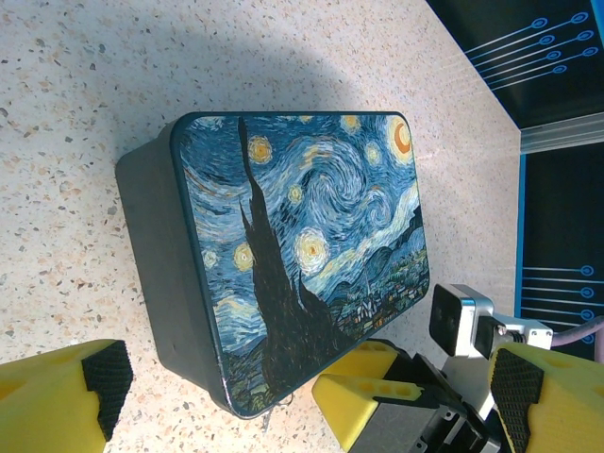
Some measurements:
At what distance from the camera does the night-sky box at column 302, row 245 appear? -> Depth: 17.7 centimeters.
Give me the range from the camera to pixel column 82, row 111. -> That's 18.1 centimeters.
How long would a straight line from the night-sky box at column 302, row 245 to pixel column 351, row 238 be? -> Around 3.7 centimeters, point to point.
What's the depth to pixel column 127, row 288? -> 19.3 centimeters, roughly.
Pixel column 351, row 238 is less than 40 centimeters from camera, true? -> Yep.
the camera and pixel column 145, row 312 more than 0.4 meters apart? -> Nope.
